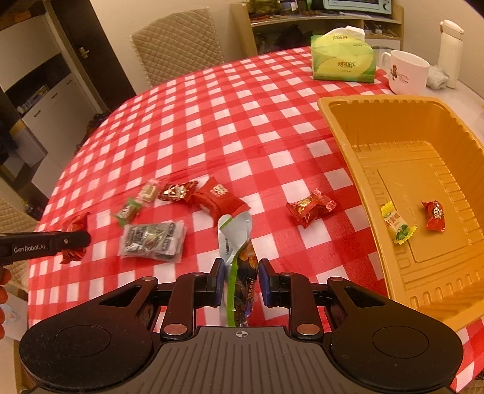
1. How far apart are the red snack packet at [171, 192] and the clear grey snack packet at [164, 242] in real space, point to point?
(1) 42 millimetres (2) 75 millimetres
(2)
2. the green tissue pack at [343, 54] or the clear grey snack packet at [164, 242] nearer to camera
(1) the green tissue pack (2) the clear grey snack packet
(2)
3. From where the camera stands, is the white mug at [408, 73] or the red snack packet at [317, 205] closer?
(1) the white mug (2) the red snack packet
(2)
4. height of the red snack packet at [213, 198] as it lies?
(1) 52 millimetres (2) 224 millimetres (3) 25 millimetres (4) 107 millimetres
(3)
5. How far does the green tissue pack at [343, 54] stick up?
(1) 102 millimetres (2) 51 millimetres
(1)
